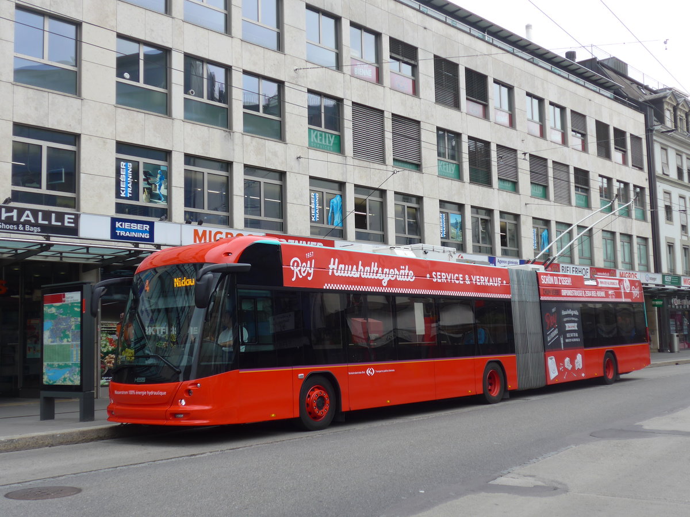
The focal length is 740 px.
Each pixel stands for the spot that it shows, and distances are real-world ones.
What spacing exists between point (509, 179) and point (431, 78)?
6.52 m

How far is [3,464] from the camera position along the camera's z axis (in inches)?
359

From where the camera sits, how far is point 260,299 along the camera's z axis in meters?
11.4

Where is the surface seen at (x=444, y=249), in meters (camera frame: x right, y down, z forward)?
(2.41, -0.22, 18.05)

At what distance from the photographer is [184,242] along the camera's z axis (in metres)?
18.6

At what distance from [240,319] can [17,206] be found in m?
7.38

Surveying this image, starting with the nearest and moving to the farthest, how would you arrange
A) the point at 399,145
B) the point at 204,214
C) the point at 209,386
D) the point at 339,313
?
the point at 209,386, the point at 339,313, the point at 204,214, the point at 399,145

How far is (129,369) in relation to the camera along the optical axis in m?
11.1

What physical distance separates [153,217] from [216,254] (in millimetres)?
8492

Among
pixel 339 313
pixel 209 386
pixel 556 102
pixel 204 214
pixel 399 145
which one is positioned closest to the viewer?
pixel 209 386

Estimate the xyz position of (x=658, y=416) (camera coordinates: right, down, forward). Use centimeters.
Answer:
(558, 282, 1323)

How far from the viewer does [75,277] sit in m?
18.4

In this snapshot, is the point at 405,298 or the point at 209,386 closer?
the point at 209,386

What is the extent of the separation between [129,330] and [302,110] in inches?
504

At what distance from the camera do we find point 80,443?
439 inches

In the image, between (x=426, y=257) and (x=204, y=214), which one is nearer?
(x=426, y=257)

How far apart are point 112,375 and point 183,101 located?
10177 millimetres

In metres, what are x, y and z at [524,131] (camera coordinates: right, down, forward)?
(7.89, -5.59, 32.66)

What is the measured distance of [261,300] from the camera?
11438mm

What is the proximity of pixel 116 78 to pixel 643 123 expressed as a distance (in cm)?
3329

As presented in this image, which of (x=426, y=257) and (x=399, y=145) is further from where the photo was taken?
(x=399, y=145)

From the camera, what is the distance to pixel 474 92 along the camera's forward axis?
30281mm

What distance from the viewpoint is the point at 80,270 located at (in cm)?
1819
